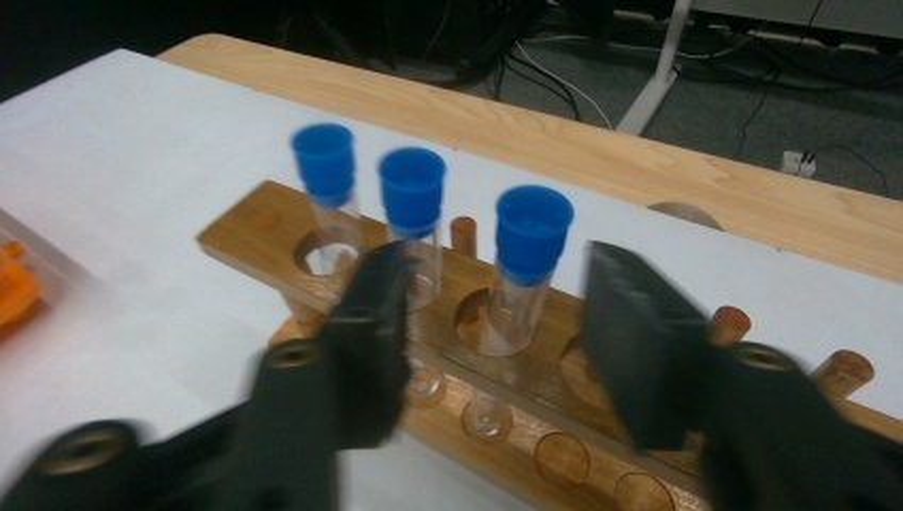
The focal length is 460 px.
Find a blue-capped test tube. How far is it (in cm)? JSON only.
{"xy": [412, 165], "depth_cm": 11.2}
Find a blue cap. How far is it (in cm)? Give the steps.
Position in the image: (535, 209)
Endpoints: (513, 280), (542, 188)
Apparent span = √((542 − 513)² + (280 − 188)²) = 96 px
Actual span ≈ 2.1 cm
Distance from the camera = focal length × actual span ÷ apparent span = 460 × 2.1 ÷ 96 = 10.1 cm
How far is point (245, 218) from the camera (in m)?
0.161
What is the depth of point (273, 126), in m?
0.358
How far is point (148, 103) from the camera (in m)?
0.396
